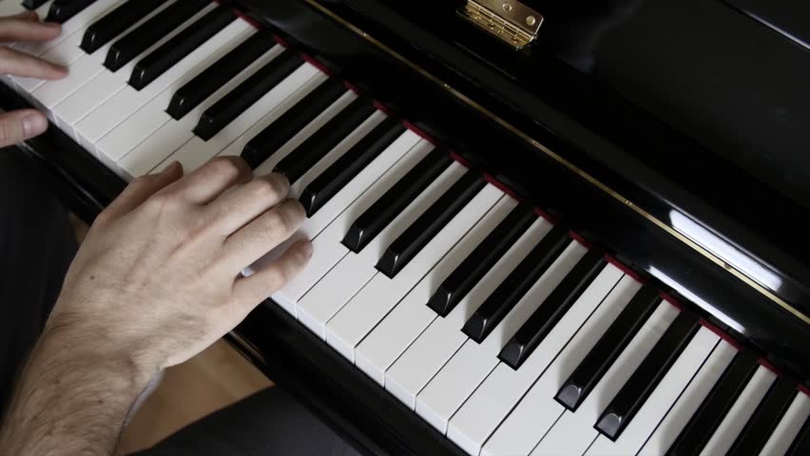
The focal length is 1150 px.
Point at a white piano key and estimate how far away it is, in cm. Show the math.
Position in the image: (489, 349)
Endpoints: (424, 417), (580, 244)
Span in pixels = √((580 − 424)² + (417 − 244)²) = 233 px
Physical span ≈ 14.2 cm
Distance from the camera = focal length × physical span / span in pixels = 1150 × 14.2 / 233 = 70.1 cm
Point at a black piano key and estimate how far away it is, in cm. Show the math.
Position in the image: (647, 375)
Endpoints: (603, 434), (694, 314)
Span in pixels = √((694 − 603)² + (434 − 314)²) = 151 px
Physical span ≈ 9.2 cm
Distance from the camera = focal length × physical span / span in pixels = 1150 × 9.2 / 151 = 70.1 cm
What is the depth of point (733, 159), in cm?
69.2
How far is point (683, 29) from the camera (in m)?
0.672
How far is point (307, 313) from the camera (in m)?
0.714
